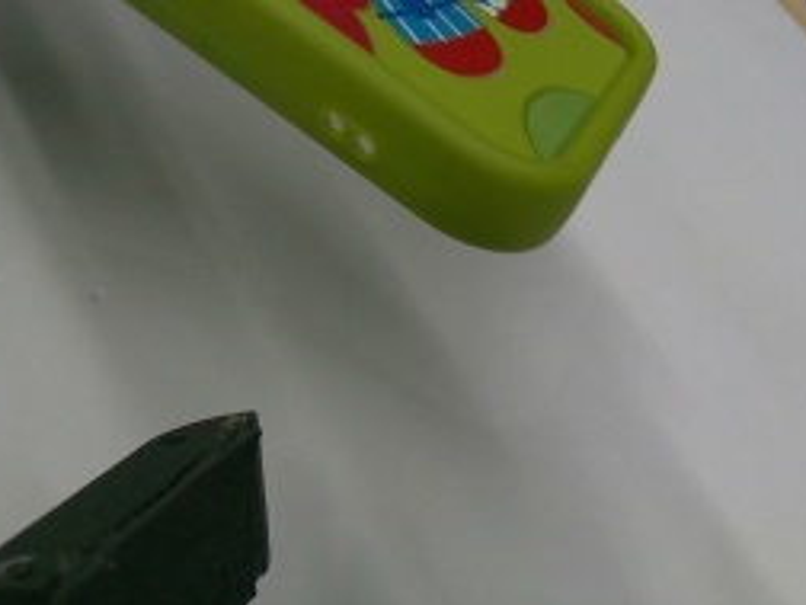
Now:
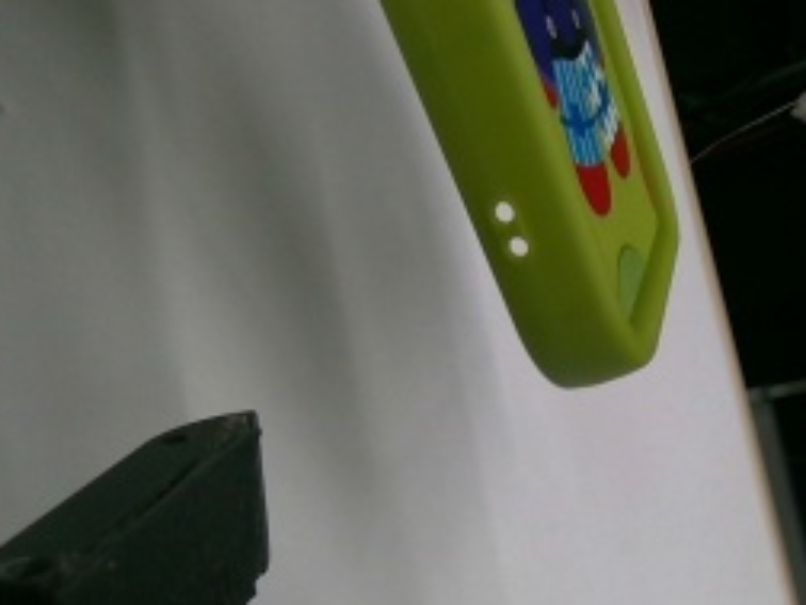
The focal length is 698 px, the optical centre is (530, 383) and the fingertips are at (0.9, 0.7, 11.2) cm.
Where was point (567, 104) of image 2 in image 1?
[393, 2]
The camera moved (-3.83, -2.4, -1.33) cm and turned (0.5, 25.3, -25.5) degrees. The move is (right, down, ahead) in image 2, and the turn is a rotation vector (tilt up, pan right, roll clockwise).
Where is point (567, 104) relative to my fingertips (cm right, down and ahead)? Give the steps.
Same point in image 1: (393, 2)
Lens distortion: small
With the camera's turn undone = (393, 2) rotated by (-0.5, -25.3, 25.5) degrees = (255, -142)
Disparity in x = 255 - 567 = -312 px
Pixels from centre = 255 - 530 = -275 px
Depth = (focal length × move right - pixels from centre × move ahead) / disparity = (698 × (-3.83) - (-275) × (-1.33)) / (-312) = (-2673.34 - 365.75) / (-312) = -3039.09 / (-312) = 9.7 cm
Right of the camera = (x - centre x) × depth / focal length = (567 - 530) × 9.7 / 698 = 0.5 cm
Down from the camera = (y - centre y) × depth / focal length = (104 - 383) × 9.7 / 698 = -3.9 cm
From the fingertips = (right, down, depth) - fingertips = (0.5, -3.9, 9.7) - (0.9, 0.7, 11.2) = (-0.4, -4.6, -1.5) cm
Is that point where the fingertips would close? no
